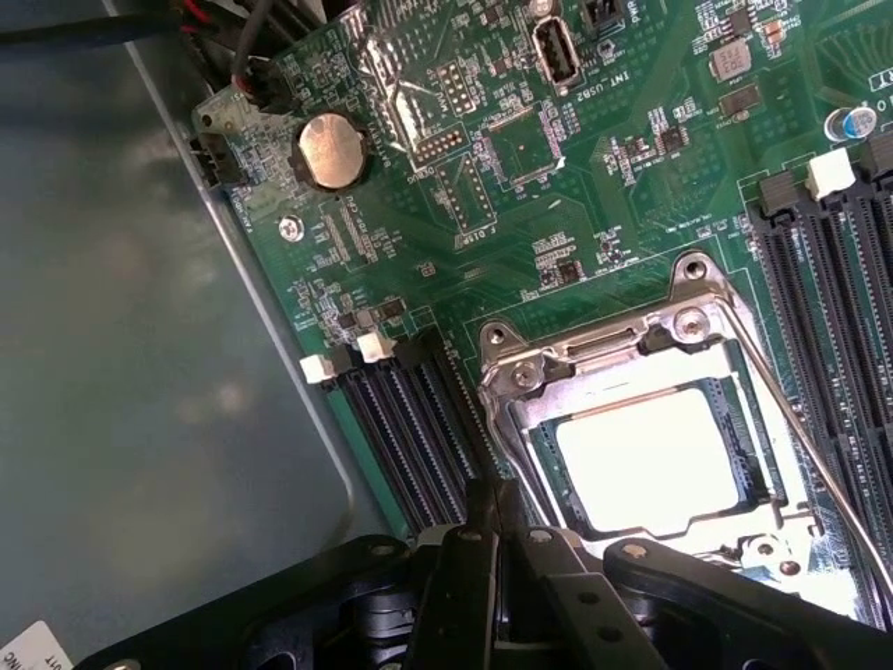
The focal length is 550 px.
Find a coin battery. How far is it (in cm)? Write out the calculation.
Location: (334, 152)
Edges: (317, 115), (350, 183)
Span in pixels = √((350 − 317)² + (183 − 115)²) = 76 px
True span ≈ 2.0 cm
Depth = focal length × true span / span in pixels = 550 × 2.0 / 76 = 14.5 cm
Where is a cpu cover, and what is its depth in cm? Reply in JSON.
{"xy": [614, 349], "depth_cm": 14.6}
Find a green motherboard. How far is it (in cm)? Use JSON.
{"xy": [558, 211], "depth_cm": 14.5}
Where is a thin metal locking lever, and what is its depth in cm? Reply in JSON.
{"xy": [790, 413], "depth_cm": 12.4}
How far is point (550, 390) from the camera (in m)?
0.154
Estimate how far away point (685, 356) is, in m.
0.141
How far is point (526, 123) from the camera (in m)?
0.140
